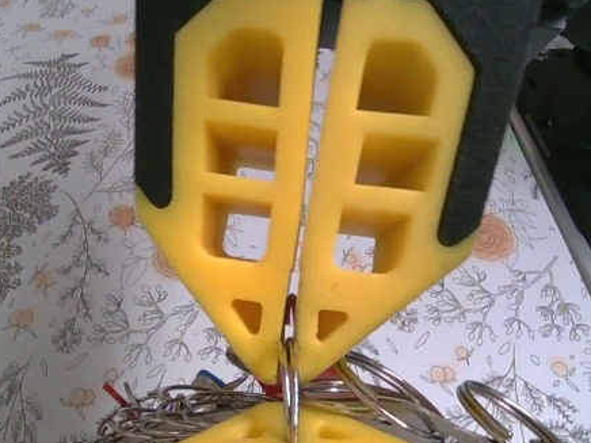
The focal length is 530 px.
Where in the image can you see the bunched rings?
[167,407]

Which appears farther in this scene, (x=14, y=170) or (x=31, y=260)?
(x=14, y=170)

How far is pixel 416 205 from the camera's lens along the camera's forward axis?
8.0 centimetres

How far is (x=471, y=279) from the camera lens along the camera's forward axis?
33.7cm

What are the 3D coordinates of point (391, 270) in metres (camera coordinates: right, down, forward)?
(0.015, 0.008, 0.083)

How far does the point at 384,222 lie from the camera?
3.36 inches

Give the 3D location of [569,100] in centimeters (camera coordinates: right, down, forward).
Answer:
(19.5, -8.5, 38.0)

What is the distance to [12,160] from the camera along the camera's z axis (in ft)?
1.32

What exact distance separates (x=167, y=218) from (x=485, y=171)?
4.9 centimetres

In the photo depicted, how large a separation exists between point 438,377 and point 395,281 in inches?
9.35

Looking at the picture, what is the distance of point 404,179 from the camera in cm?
8.8

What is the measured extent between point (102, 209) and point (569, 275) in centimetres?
31.8

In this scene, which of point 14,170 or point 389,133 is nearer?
point 389,133

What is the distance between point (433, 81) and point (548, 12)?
51 mm

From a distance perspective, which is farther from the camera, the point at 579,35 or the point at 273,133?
the point at 579,35

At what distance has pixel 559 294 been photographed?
0.33 meters

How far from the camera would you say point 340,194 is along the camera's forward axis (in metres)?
0.08

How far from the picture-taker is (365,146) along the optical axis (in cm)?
8.2
